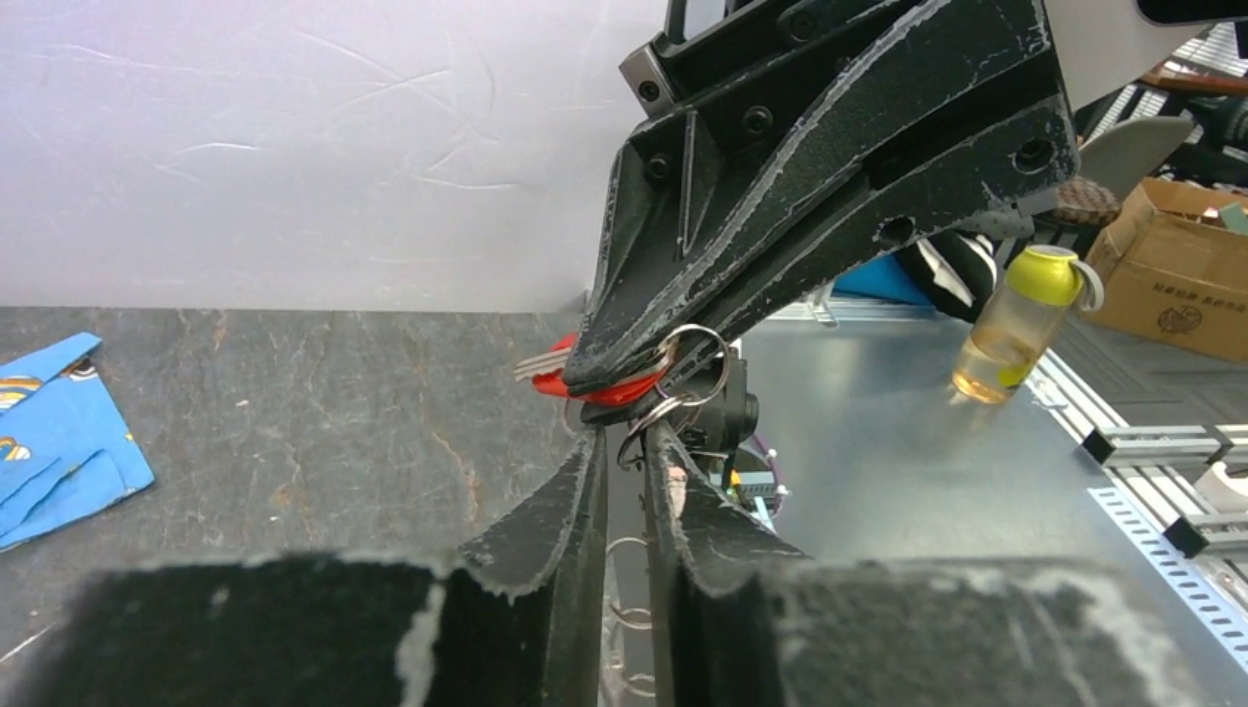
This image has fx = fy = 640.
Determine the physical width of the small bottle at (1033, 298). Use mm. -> I'd say 76 mm.
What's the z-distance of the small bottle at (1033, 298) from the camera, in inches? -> I'd estimate 24.6 in.
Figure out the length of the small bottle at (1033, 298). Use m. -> It measures roughly 0.181 m.
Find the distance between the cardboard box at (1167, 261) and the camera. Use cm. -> 224.8 cm from the camera.
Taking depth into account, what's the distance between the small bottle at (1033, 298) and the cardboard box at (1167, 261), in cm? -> approx 223.6 cm
